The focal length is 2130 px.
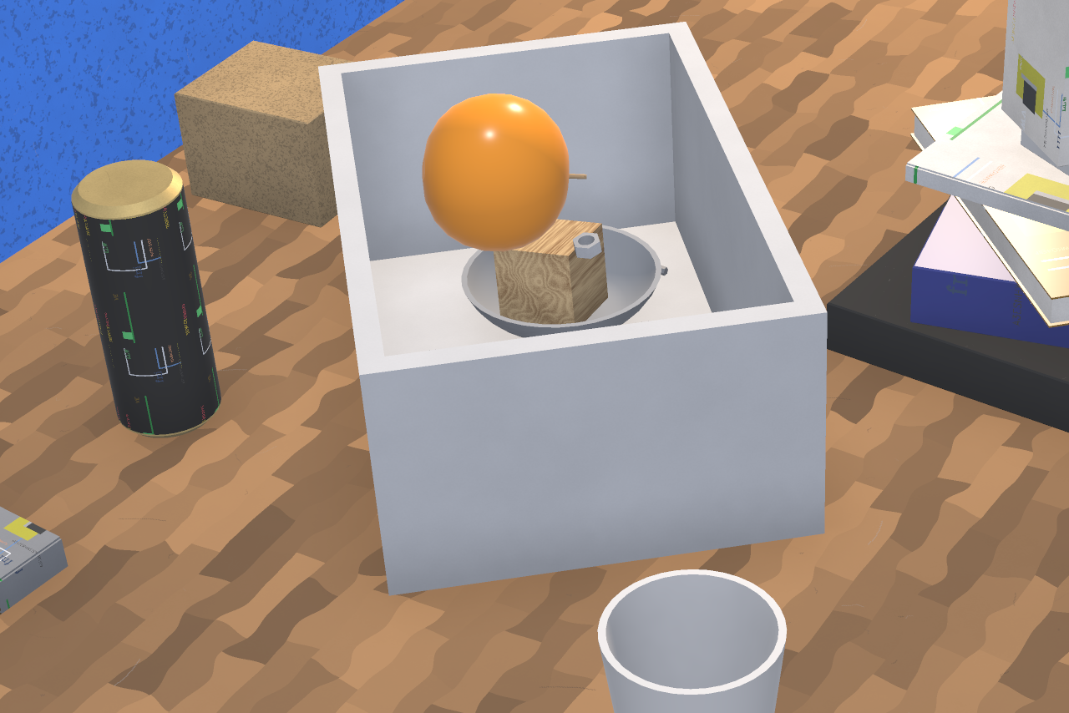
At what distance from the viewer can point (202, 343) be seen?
1053mm

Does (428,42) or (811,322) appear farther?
(428,42)

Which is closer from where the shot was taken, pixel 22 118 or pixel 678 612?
pixel 678 612

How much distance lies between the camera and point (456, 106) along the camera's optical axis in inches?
41.89

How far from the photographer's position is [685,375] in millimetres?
912

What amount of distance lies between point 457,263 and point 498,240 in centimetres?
12.9

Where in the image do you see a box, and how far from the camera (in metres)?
[260,134], 1.219 metres

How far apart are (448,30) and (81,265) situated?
13.75 inches

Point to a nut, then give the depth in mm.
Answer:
(587, 245), 1071 mm

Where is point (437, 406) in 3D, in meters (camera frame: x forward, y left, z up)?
(0.903, 0.041, -0.021)

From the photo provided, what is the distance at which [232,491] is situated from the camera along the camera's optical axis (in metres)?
1.03

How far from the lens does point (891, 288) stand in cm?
108.7

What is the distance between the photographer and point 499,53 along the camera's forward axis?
113.5 cm

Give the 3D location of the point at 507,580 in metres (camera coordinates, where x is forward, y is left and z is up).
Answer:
(0.959, 0.012, -0.101)

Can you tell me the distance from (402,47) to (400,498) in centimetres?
57.1

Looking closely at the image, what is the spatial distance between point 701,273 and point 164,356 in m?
0.29

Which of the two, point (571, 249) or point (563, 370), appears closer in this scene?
point (563, 370)

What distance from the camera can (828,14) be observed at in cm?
142.8

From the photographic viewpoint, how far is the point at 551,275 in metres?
1.08
